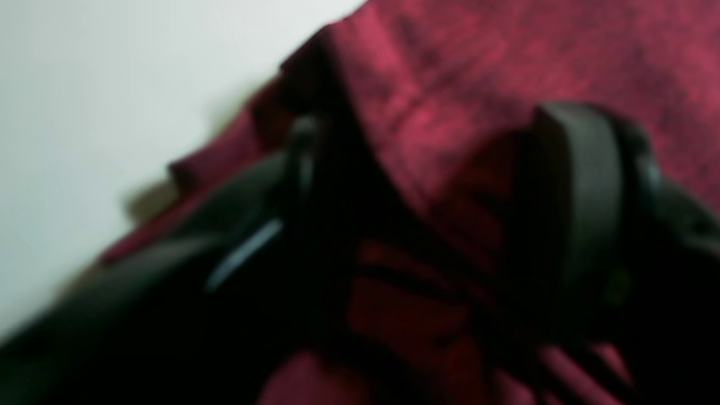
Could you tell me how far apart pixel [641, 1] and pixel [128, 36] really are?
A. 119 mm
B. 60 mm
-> A.
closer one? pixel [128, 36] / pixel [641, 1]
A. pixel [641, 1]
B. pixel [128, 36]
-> B.
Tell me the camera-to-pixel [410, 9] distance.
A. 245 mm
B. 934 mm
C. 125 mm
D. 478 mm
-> C.
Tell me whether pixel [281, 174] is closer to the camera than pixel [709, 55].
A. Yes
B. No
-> A.
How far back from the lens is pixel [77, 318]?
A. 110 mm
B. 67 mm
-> B.
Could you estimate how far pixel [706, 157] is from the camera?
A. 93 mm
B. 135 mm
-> B.
